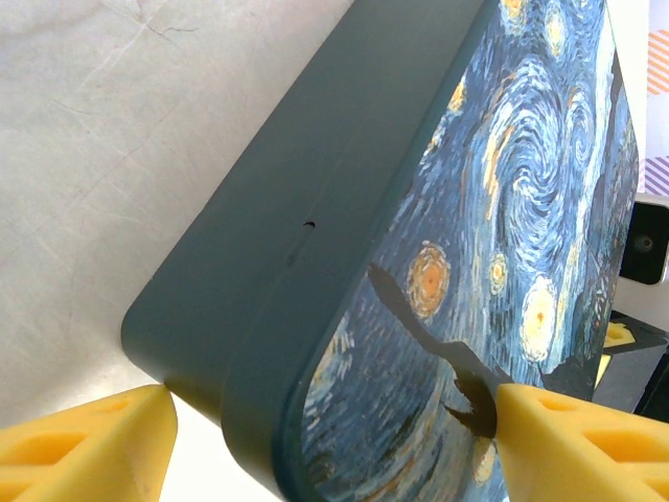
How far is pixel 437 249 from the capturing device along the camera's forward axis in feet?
0.245

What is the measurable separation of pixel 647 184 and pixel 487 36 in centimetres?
66.5

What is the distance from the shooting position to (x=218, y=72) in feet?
0.406

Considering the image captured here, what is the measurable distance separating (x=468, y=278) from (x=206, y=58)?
98 millimetres

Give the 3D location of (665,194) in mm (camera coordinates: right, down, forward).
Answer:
(474, -82, 572)

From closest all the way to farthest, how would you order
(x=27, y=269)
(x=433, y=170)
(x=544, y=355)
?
(x=433, y=170), (x=27, y=269), (x=544, y=355)

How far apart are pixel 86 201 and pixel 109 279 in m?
0.020

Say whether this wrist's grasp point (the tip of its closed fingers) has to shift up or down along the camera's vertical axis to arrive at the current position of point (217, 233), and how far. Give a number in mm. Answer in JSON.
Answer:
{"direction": "up", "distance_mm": 40}

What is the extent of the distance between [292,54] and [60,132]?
0.260 feet

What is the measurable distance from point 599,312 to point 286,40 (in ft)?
0.494

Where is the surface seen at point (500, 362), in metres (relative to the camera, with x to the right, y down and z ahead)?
(0.041, 0.027, 0.099)

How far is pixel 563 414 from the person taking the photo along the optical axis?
7.4cm

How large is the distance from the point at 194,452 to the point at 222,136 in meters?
0.095

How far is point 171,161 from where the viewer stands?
11.5 centimetres

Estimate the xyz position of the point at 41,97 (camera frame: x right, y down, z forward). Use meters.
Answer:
(-0.066, -0.036, 0.094)

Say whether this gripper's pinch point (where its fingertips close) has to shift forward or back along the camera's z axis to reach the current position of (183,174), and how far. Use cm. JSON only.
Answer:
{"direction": "forward", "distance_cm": 2.4}

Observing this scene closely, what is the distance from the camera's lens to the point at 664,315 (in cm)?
20.6

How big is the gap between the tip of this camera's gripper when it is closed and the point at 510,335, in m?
0.047

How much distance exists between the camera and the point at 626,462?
0.208 feet

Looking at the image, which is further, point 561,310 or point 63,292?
point 561,310

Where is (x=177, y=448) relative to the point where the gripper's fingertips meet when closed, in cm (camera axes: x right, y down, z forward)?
(-4.5, 2.2, 2.5)

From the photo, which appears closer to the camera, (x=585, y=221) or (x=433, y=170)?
(x=433, y=170)

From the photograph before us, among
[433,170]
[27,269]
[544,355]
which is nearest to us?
[433,170]

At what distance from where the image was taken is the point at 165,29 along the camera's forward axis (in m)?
0.113

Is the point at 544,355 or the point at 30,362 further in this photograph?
the point at 544,355

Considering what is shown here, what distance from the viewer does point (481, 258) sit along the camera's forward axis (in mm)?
86

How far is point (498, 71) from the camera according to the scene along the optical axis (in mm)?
85
